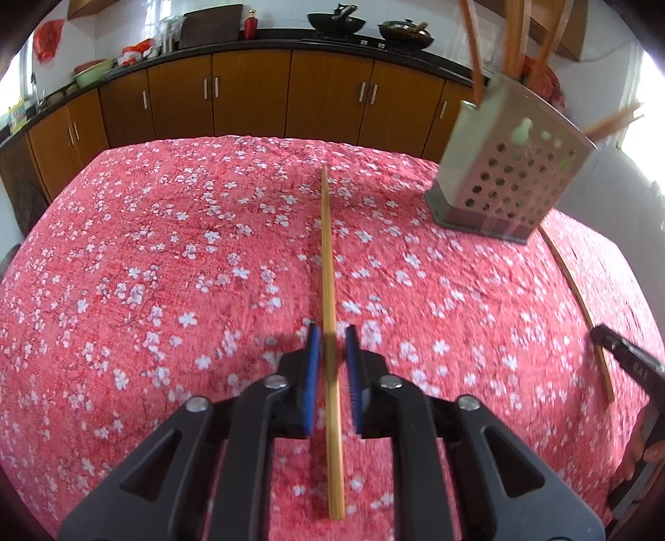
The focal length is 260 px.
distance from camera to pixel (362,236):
187 mm.
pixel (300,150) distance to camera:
259 mm.
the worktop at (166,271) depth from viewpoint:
140 mm.
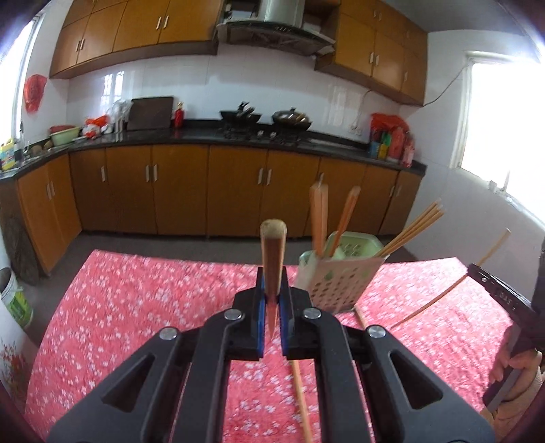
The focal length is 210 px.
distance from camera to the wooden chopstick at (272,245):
68 mm.
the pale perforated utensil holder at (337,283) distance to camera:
309 mm.
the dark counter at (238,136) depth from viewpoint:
1338 mm.
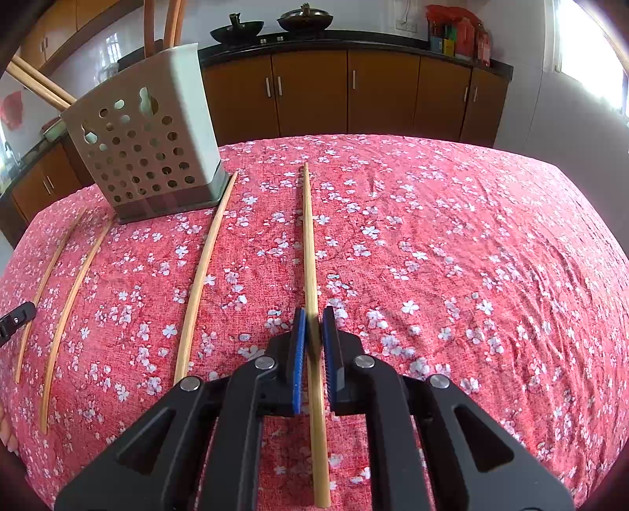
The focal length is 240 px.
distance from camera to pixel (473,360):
107 mm.
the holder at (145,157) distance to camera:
153 mm.
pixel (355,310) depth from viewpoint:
135 mm.
